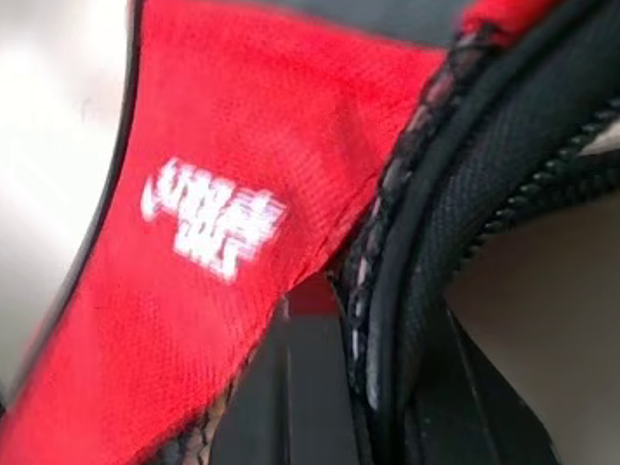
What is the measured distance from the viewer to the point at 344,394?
0.06m

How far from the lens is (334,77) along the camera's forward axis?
0.12 m

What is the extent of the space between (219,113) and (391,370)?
0.299 ft

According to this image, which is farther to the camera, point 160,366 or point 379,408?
point 160,366

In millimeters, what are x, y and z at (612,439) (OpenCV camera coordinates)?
(48, 33, 109)

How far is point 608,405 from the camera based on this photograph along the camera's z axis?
109mm

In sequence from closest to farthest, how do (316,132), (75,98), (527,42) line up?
(527,42) → (316,132) → (75,98)

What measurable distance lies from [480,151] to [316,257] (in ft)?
0.15

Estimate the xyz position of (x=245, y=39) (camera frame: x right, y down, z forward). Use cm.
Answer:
(-1.3, -3.9, 13.8)

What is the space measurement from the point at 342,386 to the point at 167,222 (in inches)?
3.44

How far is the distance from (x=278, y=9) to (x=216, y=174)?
37mm

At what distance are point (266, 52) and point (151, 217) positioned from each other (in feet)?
0.14

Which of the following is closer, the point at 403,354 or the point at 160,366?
the point at 403,354

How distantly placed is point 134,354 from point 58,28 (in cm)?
15.1

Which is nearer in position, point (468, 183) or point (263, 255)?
point (468, 183)

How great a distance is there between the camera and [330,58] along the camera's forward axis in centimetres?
12.0

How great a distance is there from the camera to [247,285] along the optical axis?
11.7cm

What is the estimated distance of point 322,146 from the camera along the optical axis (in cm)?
11.6

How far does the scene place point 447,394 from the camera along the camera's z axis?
0.07 meters

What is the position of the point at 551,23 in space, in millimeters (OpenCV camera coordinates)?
(22, -19, 64)

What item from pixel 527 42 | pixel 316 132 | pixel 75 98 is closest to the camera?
pixel 527 42

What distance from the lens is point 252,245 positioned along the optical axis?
4.84 inches

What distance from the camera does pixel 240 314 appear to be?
112 millimetres
